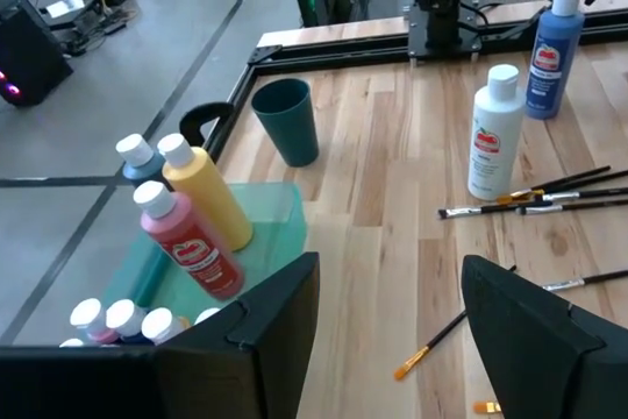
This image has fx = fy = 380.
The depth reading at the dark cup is 0.536 metres.
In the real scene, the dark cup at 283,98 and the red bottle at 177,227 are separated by 0.274 metres, point to point.
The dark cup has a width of 0.065 metres.
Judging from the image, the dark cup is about 0.119 metres long.
